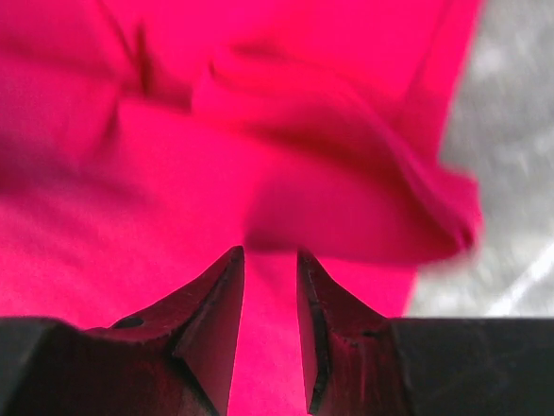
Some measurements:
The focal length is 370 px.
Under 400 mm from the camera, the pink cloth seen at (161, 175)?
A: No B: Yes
B
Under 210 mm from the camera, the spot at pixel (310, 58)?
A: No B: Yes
B
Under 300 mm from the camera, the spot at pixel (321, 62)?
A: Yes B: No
A
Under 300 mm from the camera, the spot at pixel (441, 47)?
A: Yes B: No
A
